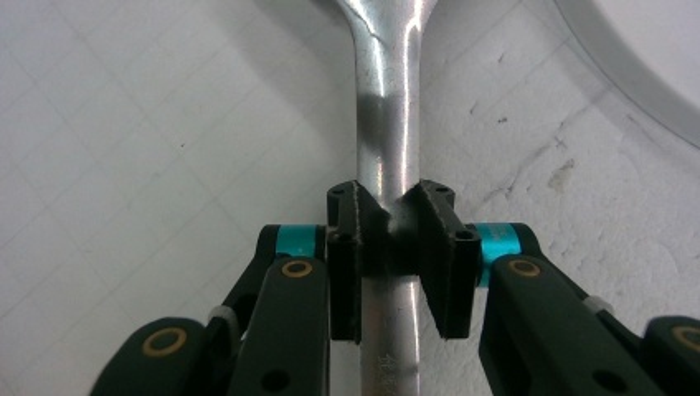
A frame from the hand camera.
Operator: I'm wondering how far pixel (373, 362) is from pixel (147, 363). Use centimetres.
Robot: 6.3 cm
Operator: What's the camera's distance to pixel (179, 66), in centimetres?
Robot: 12.6 cm
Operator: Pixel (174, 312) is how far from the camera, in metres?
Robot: 0.120 m
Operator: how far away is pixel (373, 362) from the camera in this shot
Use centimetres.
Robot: 9.5 cm
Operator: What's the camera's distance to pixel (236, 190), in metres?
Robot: 0.121 m
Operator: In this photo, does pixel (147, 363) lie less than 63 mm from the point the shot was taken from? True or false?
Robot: true
